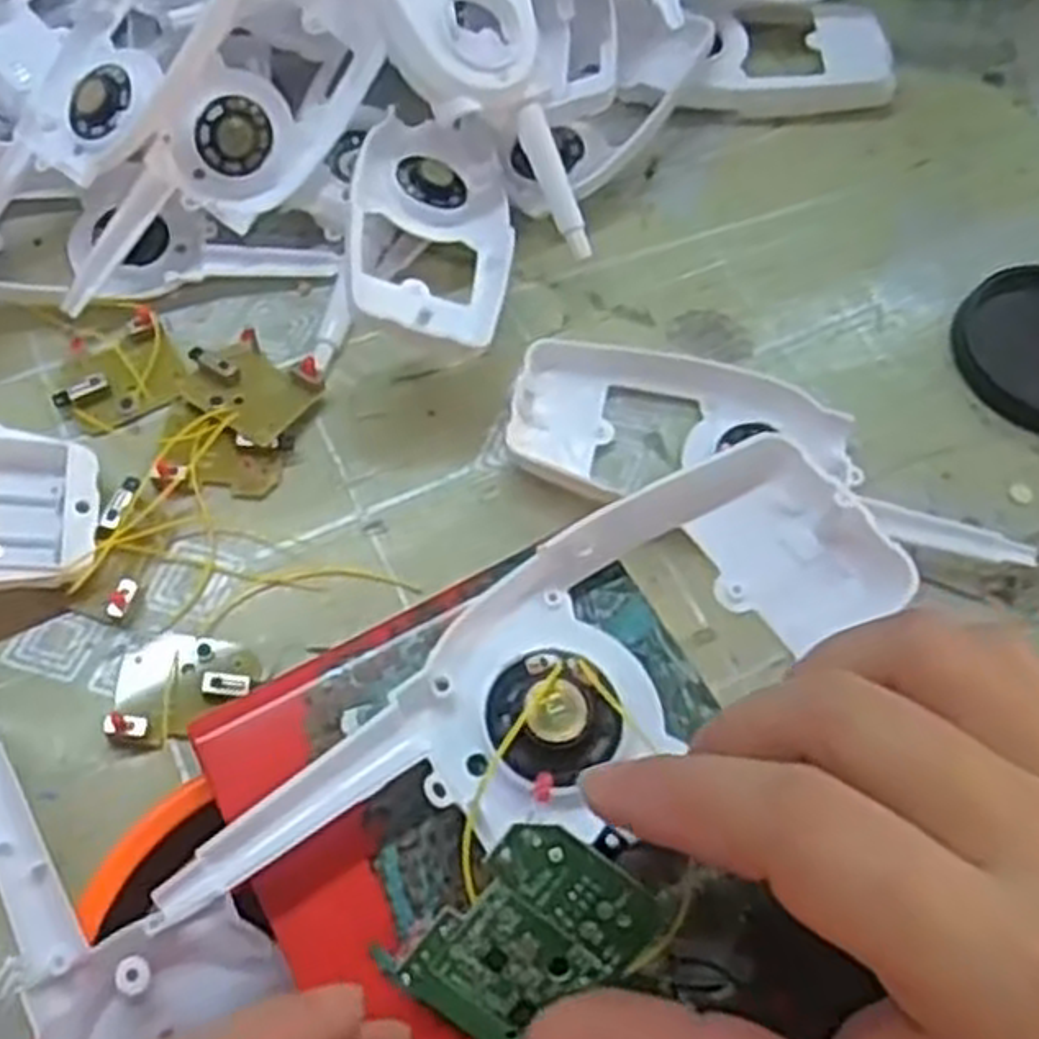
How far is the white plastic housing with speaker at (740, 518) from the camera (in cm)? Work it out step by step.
Endpoints: (169, 923), (800, 448)
True size ~ 16.8 cm
Size in pixels = sqrt((800 - 169)**2 + (923 - 448)**2) = 790 px
Focal length ~ 1110 px
Distance = focal length * true size / size in pixels = 1110 * 16.8 / 790 = 23.6 cm
